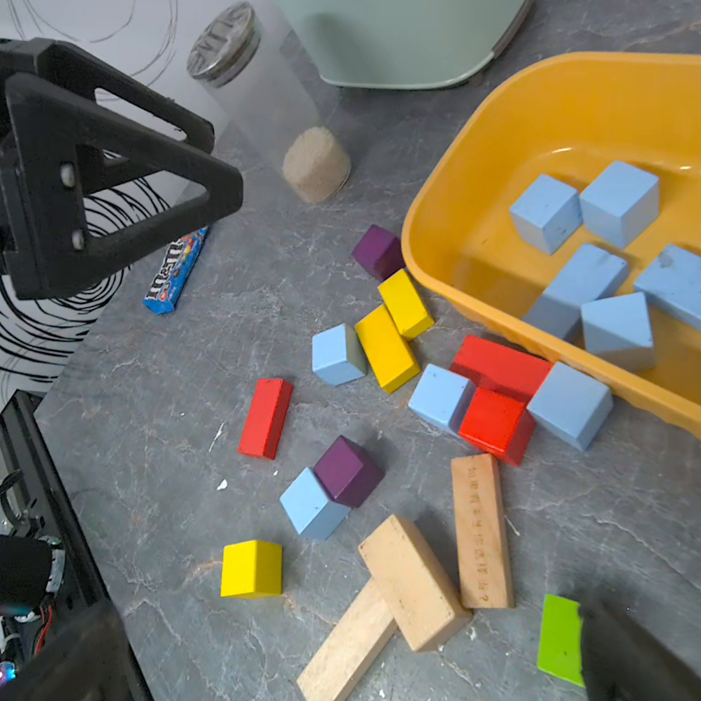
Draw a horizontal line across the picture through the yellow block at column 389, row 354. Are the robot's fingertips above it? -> no
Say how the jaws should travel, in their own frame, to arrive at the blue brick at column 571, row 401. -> right by 114 mm, down by 42 mm and forward by 147 mm
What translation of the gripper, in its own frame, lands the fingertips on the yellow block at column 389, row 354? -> right by 26 mm, down by 63 mm and forward by 239 mm
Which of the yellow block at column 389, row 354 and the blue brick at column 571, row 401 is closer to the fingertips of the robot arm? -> the blue brick
